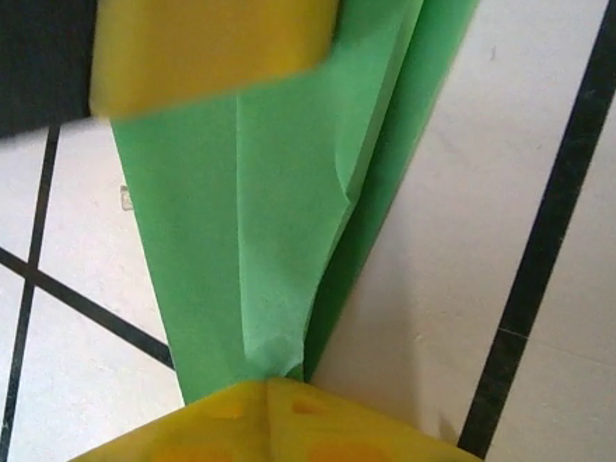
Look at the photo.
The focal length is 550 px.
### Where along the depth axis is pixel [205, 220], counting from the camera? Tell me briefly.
Pixel [205, 220] sits about 9.9 centimetres away.

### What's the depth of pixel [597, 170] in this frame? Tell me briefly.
Approximately 7.1 centimetres.

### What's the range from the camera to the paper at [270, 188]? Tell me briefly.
That's 9.0 centimetres.

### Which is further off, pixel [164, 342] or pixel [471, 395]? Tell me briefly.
It would be pixel [164, 342].

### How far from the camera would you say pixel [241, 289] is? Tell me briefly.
Pixel [241, 289] sits about 9.5 centimetres away.

